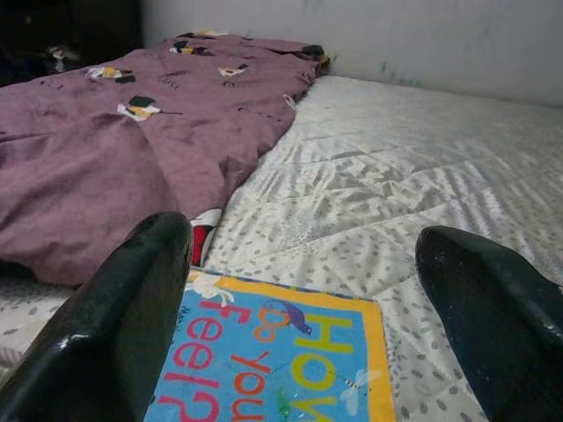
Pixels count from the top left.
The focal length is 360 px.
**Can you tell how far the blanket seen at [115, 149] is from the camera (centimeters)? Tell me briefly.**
Close to 36.0 cm.

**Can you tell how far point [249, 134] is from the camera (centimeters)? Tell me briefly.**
Close to 64.1 cm.

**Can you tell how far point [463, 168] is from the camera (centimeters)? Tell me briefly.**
Close to 65.5 cm.

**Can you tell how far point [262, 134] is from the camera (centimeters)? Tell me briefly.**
Close to 66.0 cm.

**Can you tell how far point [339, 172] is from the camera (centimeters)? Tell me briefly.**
Close to 58.1 cm.

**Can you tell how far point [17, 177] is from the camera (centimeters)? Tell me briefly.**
Close to 32.2 cm.

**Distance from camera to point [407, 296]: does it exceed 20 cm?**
yes

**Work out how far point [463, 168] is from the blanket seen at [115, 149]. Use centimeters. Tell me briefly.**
Looks like 58.0 cm.

